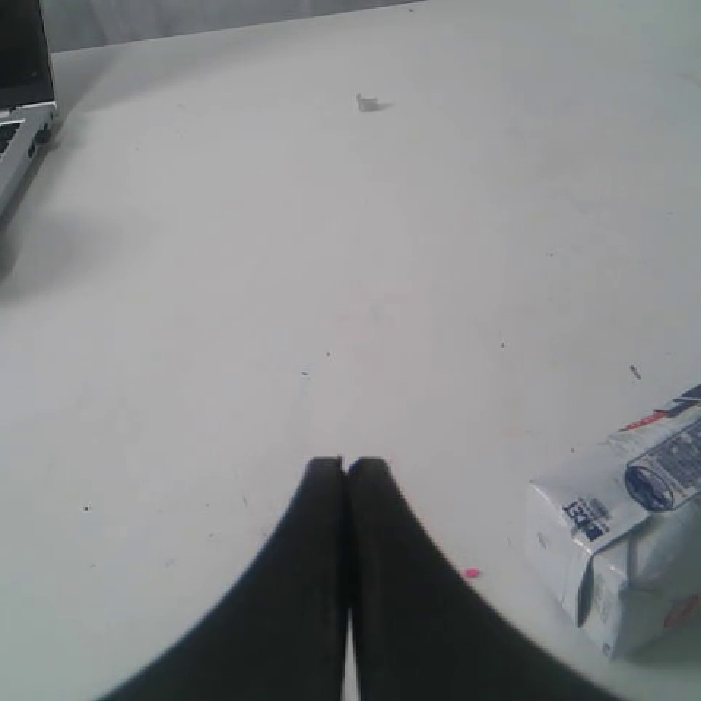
From the camera's view, does the gripper sit left or right of the carton at (690, 506)? Answer: Left.
Does the gripper overshoot the carton at (690, 506) with its fingertips when it advances 9 cm in its pointing direction? Return a boolean. Answer: True
